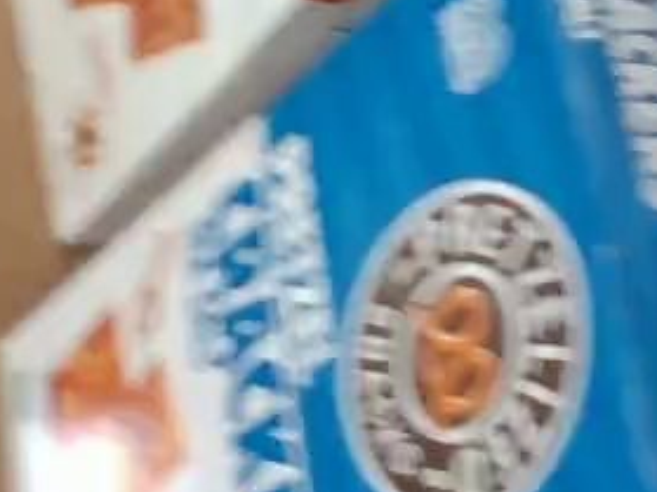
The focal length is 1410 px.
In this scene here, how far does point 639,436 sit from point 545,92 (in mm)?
59

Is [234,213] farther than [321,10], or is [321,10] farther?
[321,10]

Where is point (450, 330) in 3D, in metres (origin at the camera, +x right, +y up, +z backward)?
(0.020, -0.014, -0.235)

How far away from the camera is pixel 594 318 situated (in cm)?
21.1

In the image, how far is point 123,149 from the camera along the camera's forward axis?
38.3 centimetres

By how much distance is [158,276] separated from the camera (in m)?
0.315

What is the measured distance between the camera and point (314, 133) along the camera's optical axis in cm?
27.6

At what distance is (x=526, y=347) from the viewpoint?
0.722 feet

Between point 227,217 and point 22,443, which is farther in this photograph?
point 22,443

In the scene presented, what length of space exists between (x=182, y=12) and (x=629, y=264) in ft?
0.592

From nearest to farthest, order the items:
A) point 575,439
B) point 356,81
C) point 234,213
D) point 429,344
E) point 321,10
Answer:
point 575,439
point 429,344
point 356,81
point 234,213
point 321,10

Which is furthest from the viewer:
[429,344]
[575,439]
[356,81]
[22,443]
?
[22,443]

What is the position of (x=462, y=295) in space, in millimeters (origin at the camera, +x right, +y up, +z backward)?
(22, -8, -234)

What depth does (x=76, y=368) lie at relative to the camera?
1.124 ft

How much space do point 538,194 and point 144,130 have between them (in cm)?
17.1

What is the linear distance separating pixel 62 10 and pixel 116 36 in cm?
3.6

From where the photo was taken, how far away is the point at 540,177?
225mm

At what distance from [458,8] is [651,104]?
0.040m

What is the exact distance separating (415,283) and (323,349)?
0.026m

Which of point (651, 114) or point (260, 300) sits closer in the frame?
point (651, 114)

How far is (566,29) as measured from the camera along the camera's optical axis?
0.752ft

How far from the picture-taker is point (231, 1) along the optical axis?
0.341 meters

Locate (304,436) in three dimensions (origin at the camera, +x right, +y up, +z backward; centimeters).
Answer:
(-0.4, -3.5, -26.1)
